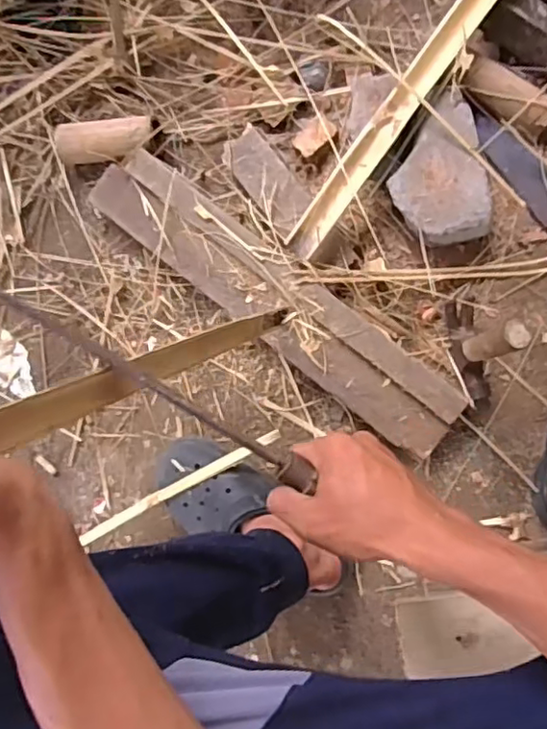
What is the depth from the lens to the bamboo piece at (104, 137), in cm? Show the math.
Edge pixels: (54, 146), (152, 135)
Physical span across the line of sight ≈ 13.5 cm
Apparent span = sqrt((152 - 54)^2 + (146 - 135)^2) = 99 px
Focal length ≈ 610 px
Distance from the camera = focal length * physical span / apparent span = 610 * 13.5 / 99 = 83.2 cm
